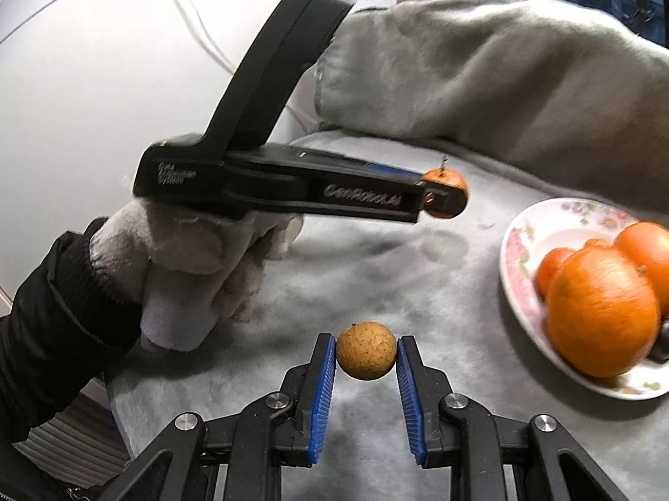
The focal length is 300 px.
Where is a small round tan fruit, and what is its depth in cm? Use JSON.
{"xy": [366, 348], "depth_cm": 10.7}
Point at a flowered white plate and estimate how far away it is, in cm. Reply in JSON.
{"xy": [548, 224], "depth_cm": 20.6}
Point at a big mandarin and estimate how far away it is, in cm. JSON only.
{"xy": [602, 306], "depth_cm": 9.9}
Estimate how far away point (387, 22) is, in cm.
28.2
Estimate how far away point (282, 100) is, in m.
0.100
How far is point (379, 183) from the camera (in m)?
0.115
